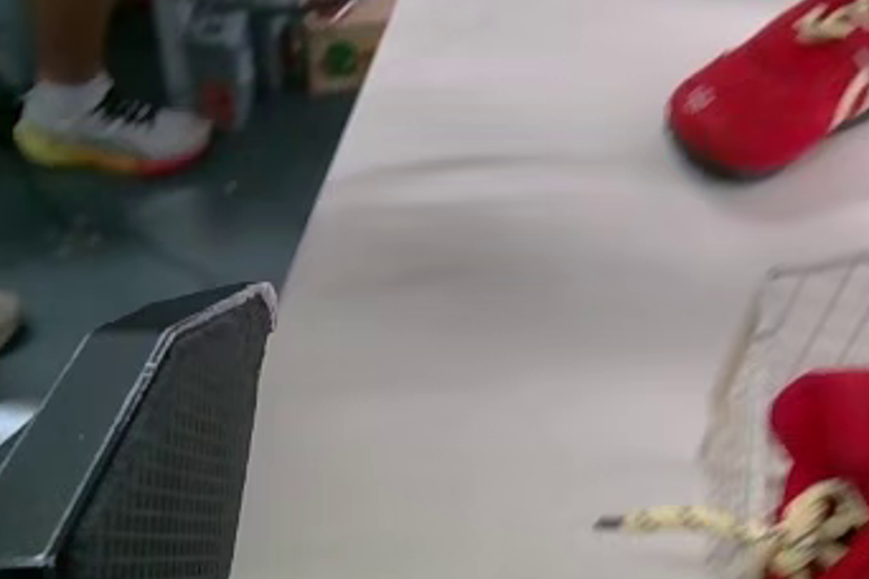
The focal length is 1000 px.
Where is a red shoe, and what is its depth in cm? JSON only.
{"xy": [827, 67], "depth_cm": 48.7}
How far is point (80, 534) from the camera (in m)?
0.062
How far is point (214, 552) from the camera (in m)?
0.084
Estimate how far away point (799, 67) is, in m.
0.485
